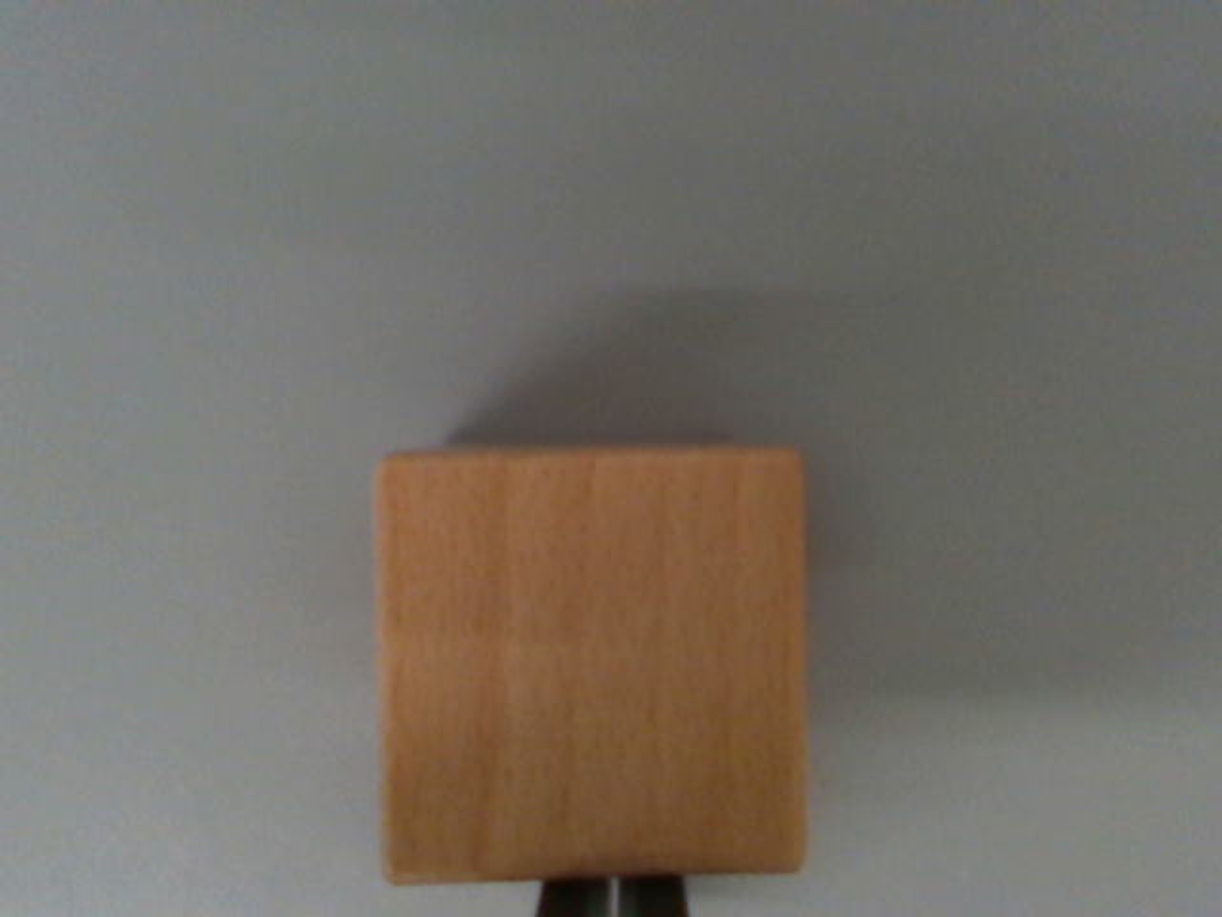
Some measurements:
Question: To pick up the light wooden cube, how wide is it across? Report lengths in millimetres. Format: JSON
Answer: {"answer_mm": 43}

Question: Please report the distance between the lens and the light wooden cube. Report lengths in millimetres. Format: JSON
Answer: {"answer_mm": 118}

